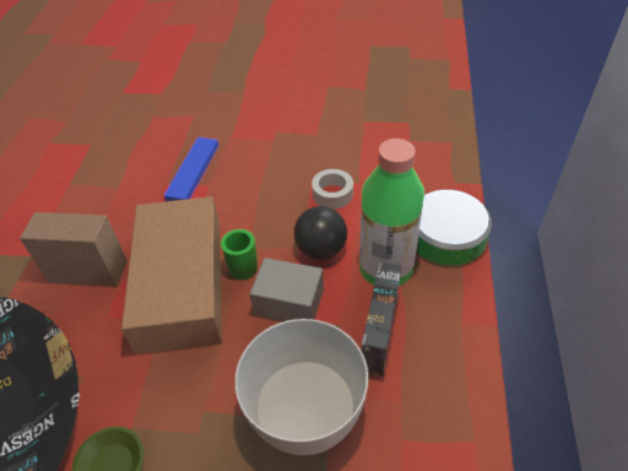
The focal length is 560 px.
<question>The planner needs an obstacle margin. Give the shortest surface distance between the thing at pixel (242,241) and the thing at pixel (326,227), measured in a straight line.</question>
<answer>0.04 meters</answer>
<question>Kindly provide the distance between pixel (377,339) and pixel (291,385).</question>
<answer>0.09 meters</answer>
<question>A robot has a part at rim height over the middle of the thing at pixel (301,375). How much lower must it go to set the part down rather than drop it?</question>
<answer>0.06 meters</answer>
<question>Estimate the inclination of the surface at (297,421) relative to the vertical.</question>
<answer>90 deg</answer>
